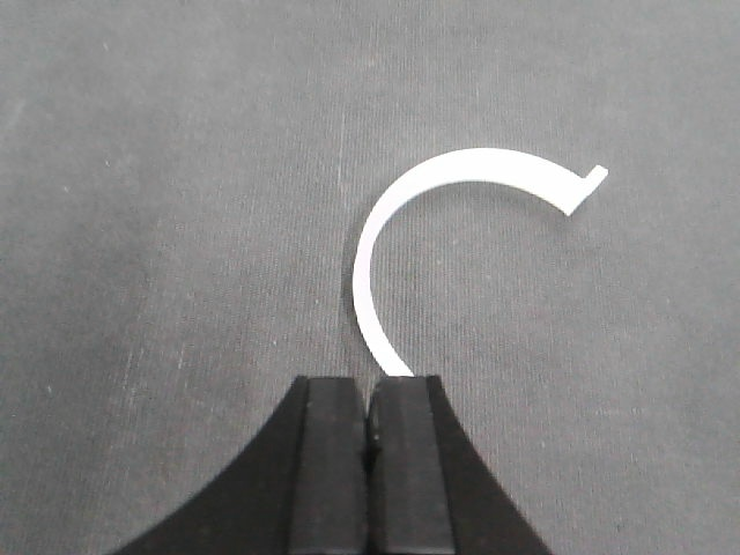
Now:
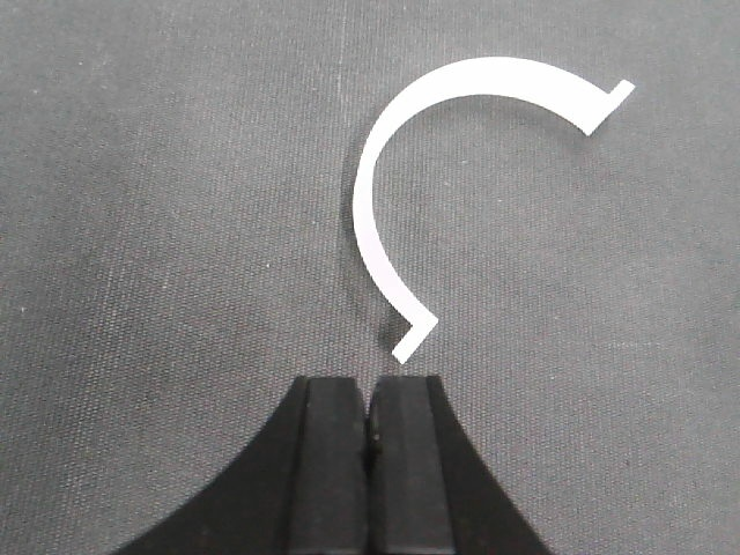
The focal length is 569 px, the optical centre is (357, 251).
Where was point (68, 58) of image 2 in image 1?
[96, 158]
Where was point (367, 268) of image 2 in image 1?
[366, 343]
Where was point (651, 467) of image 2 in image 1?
[642, 532]
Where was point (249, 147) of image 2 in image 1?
[257, 233]
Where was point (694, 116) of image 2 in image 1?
[666, 194]
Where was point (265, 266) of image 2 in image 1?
[272, 343]
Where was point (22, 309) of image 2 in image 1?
[49, 389]
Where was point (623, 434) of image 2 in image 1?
[614, 500]
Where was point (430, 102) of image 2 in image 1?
[421, 188]
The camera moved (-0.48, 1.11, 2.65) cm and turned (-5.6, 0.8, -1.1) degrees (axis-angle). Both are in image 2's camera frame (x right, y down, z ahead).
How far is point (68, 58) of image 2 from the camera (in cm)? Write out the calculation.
Same point in image 1: (96, 158)
Lens distortion: small
Corrected for the turn = (96, 158) rotated by (5.6, -0.8, 1.1) degrees = (83, 94)
Disparity in y = 94 - 58 = 36 px
Pixels from centre = 94 - 251 = -157 px
Depth = (focal length × move down - pixels from centre × move ahead) / disparity = (569 × 1.11 - (-157) × 2.65) / 36 = (631.59 - (-416.05)) / 36 = 1047.64 / 36 = 29.1 cm
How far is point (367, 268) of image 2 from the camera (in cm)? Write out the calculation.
Same point in image 1: (366, 343)
Lens distortion: small
Corrected for the turn = (366, 343) rotated by (5.6, -0.8, 1.1) degrees = (357, 287)
Disparity in y = 287 - 268 = 19 px
Pixels from centre = 287 - 251 = 36 px
Depth = (focal length × move down - pixels from centre × move ahead) / disparity = (569 × 1.11 - 36 × 2.65) / 19 = (631.59 - 95.4) / 19 = 536.19 / 19 = 28.2 cm
